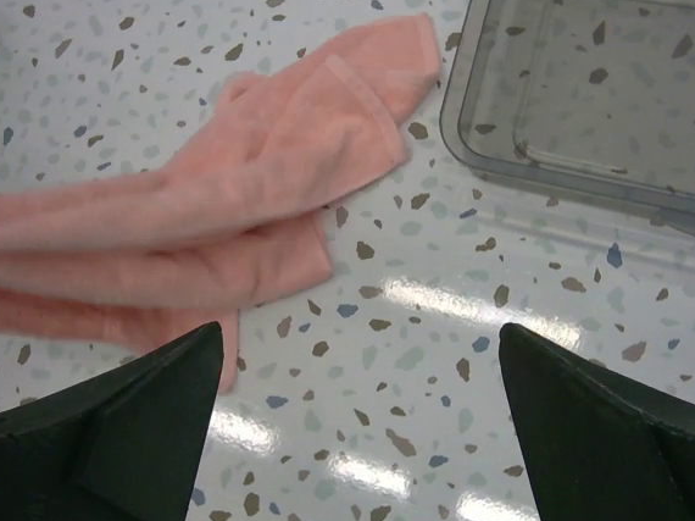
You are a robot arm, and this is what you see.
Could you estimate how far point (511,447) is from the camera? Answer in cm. approximately 38.4 centimeters
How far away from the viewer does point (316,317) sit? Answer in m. approximately 0.437 meters
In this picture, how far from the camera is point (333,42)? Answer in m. approximately 0.494 meters
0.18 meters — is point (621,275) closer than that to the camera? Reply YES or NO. NO
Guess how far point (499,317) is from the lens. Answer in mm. approximately 409 millimeters
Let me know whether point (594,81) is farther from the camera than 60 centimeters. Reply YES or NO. NO
